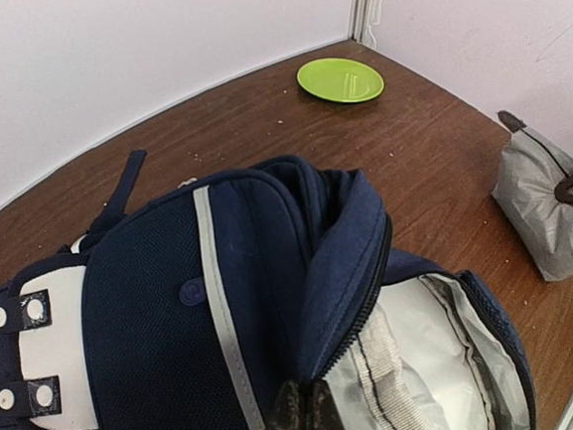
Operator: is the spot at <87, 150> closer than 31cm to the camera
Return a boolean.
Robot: false
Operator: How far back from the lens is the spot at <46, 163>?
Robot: 45.4cm
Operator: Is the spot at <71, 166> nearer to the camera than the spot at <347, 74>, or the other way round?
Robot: the spot at <71, 166>
